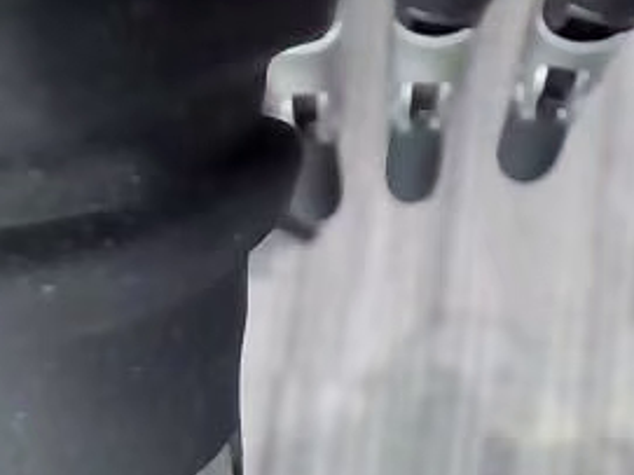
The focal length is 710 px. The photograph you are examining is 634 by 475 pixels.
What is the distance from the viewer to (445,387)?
61.3 centimetres

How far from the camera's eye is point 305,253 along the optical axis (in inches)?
27.74

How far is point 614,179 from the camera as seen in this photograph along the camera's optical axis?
607 millimetres

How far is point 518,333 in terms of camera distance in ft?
1.974

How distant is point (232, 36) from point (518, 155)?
0.460ft

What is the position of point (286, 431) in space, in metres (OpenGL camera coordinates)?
(-0.030, -0.183, -0.661)

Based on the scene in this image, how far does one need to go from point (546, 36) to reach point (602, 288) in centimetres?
50.1

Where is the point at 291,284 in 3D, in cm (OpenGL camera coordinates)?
(-2.7, -4.7, -70.1)

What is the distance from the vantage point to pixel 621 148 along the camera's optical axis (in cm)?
61.2

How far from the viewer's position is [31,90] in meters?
0.045

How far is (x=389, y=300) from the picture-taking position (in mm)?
656

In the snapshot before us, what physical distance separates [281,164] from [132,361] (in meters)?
0.021

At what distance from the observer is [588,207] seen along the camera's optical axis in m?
0.609

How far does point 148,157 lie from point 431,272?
607mm

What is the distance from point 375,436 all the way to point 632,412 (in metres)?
0.221

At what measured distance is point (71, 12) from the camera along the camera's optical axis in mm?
43

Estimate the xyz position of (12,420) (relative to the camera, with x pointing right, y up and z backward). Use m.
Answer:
(-0.023, -0.014, -0.056)
